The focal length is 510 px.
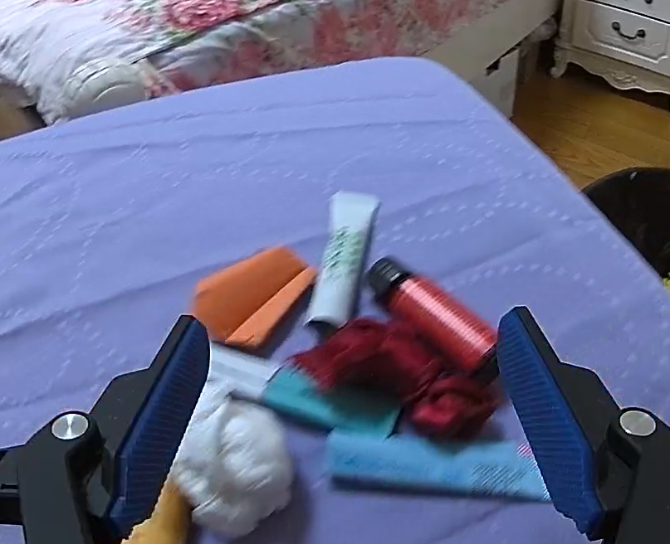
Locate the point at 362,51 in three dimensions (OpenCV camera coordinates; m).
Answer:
(0.044, -0.361, 0.781)

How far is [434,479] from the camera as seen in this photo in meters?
0.165

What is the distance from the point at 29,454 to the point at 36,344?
183mm

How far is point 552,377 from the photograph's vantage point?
8.7cm

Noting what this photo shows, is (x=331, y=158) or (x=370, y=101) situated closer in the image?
(x=331, y=158)

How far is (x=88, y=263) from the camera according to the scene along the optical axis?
10.21 inches

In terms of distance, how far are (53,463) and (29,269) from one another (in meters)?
0.233

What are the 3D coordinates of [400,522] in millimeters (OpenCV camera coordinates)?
(22, 89, 162)

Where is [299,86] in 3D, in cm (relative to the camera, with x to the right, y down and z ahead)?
(-2.9, -14.5, 38.2)

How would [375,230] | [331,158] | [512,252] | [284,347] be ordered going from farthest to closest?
[331,158], [375,230], [512,252], [284,347]

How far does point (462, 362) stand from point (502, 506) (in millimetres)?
57

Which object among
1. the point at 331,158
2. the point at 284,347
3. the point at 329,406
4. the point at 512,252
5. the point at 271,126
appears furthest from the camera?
the point at 271,126

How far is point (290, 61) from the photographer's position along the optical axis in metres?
0.661

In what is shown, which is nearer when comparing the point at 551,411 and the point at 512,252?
the point at 551,411

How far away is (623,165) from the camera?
1283mm

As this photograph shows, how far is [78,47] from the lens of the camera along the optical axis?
483 mm

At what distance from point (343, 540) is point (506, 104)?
1477mm

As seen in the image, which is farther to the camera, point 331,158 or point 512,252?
point 331,158

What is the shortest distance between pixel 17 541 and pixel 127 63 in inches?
17.43

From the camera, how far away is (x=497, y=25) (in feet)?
3.813

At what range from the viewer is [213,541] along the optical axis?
0.160 metres

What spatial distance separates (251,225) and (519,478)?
184 millimetres

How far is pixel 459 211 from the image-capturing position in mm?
267
